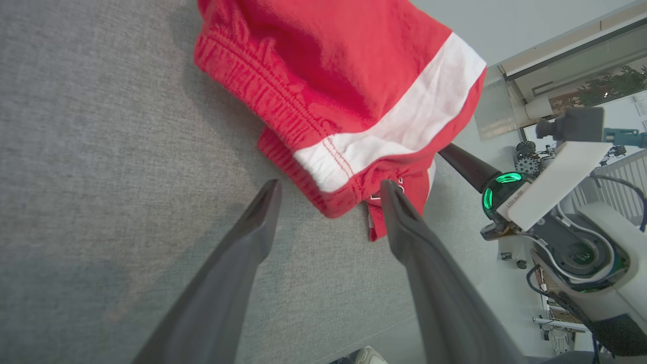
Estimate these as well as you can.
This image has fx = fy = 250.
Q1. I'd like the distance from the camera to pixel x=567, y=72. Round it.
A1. 109 inches

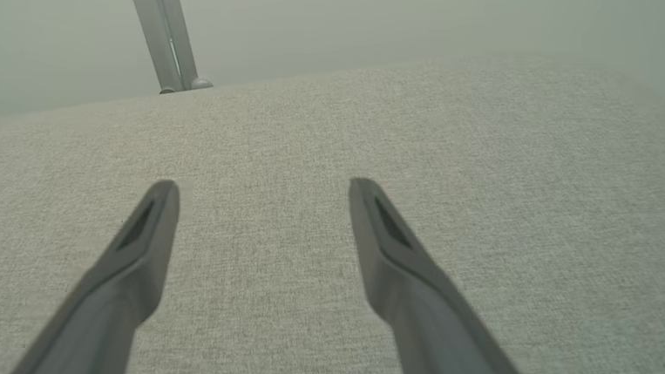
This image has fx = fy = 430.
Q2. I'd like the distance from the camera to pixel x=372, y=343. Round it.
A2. 8 inches

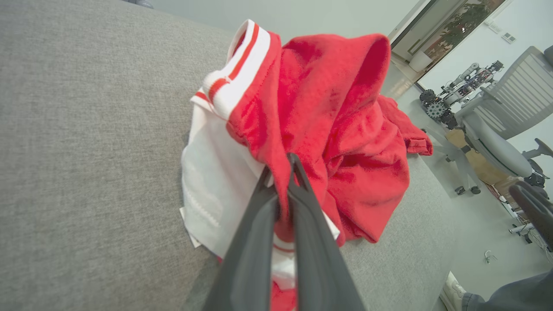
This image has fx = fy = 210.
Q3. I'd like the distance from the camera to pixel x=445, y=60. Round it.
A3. 102 inches

